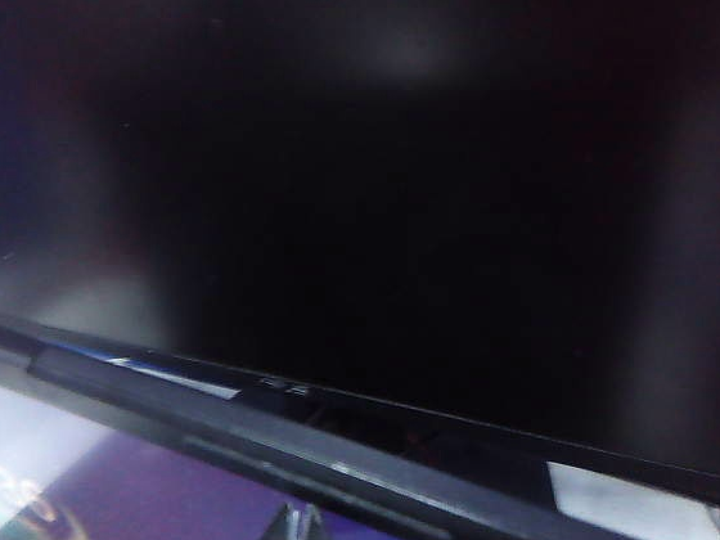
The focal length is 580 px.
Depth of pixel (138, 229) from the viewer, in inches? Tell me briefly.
Roughly 10.8 in.
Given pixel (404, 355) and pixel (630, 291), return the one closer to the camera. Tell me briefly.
pixel (630, 291)
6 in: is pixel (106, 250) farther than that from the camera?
Yep.
